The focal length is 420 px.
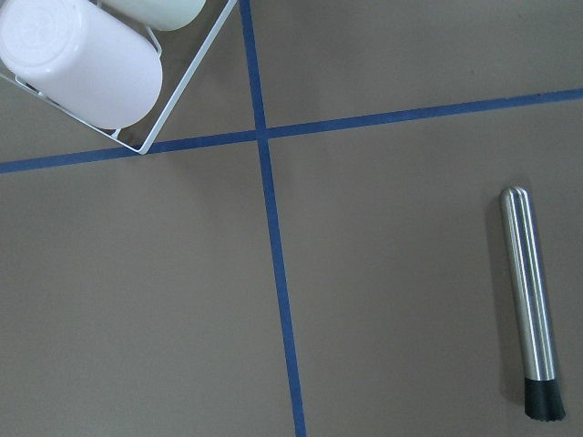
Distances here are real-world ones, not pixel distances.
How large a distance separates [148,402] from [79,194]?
0.20m

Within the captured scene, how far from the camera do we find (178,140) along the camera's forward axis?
1.308 ft

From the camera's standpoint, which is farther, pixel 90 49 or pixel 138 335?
pixel 138 335

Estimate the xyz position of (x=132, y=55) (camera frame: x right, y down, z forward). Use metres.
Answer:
(-0.104, -0.108, 0.277)

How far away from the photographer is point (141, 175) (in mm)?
398

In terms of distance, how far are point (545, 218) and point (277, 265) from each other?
25.7 centimetres

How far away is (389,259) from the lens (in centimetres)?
39.8

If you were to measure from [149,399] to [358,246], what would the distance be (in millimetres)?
241

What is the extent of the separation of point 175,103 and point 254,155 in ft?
0.29

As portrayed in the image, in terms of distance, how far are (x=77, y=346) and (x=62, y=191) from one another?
14.5 cm

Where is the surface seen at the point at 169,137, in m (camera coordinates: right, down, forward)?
(-0.115, -0.079, 0.398)

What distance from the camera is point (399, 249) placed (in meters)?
0.40

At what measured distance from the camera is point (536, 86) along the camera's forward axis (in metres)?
0.40

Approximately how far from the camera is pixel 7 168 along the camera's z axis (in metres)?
0.40

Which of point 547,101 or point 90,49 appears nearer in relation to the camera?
point 90,49

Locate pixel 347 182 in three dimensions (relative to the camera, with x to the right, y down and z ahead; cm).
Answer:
(5.2, -3.6, 39.9)

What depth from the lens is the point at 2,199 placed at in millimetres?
396

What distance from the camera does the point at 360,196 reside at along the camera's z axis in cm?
39.9

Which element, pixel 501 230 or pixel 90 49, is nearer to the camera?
pixel 90 49

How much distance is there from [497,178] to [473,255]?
0.08m

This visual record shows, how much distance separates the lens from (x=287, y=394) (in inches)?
15.56
